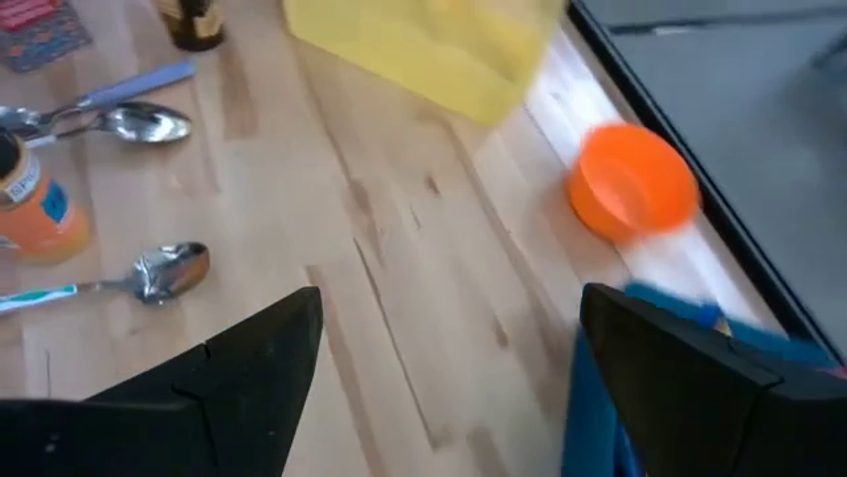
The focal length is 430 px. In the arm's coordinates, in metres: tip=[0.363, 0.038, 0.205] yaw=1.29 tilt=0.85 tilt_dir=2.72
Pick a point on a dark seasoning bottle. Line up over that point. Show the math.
Dark seasoning bottle: pixel (201, 27)
Going straight down, the gripper lands at: (386, 407)
Error right in the image ≈ -0.179 m
Error up in the image ≈ 0.299 m
Image right, in the arm's axes = (cos(yaw), sin(yaw)) = (cos(1.29), sin(1.29)) = (0.277, 0.961)
Image up, in the arm's axes = (-sin(yaw), cos(yaw)) = (-0.961, 0.277)
Move = error right × image right + error up × image up = -0.179 × (0.277, 0.961) + 0.299 × (-0.961, 0.277) = (-0.337, -0.089) m
New position = tip + move = (0.363, 0.038) + (-0.337, -0.089) = (0.026, -0.051) m
Length of the move = √((-0.337)² + (-0.089)²) = 0.349 m
Lined up before the move (within 0.02 m)? 0.349 ≥ 0.02, so no
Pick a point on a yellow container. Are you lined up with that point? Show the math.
Yellow container: pixel (478, 80)
Going straight down, the gripper lands at: (386, 407)
Error right in the image ≈ 0.065 m
Error up in the image ≈ 0.270 m
Image right, in the arm's axes = (cos(yaw), sin(yaw)) = (cos(1.29), sin(1.29)) = (0.277, 0.961)
Image up, in the arm's axes = (-sin(yaw), cos(yaw)) = (-0.961, 0.277)
Move = error right × image right + error up × image up = 0.065 × (0.277, 0.961) + 0.270 × (-0.961, 0.277) = (-0.241, 0.137) m
New position = tip + move = (0.363, 0.038) + (-0.241, 0.137) = (0.122, 0.175) m
Length of the move = √((-0.241)² + 0.137²) = 0.277 m
Lined up (within 0.02 m)? 0.277 ≥ 0.02, so no
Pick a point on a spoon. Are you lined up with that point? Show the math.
Spoon: pixel (172, 266)
Going straight down, the gripper lands at: (386, 407)
Error right in the image ≈ -0.151 m
Error up in the image ≈ 0.081 m
Image right, in the arm's axes = (cos(yaw), sin(yaw)) = (cos(1.29), sin(1.29)) = (0.277, 0.961)
Image up, in the arm's axes = (-sin(yaw), cos(yaw)) = (-0.961, 0.277)
Move = error right × image right + error up × image up = -0.151 × (0.277, 0.961) + 0.081 × (-0.961, 0.277) = (-0.120, -0.123) m
New position = tip + move = (0.363, 0.038) + (-0.120, -0.123) = (0.243, -0.085) m
Length of the move = √((-0.120)² + (-0.123)²) = 0.172 m
Lined up (within 0.02 m)? 0.172 ≥ 0.02, so no
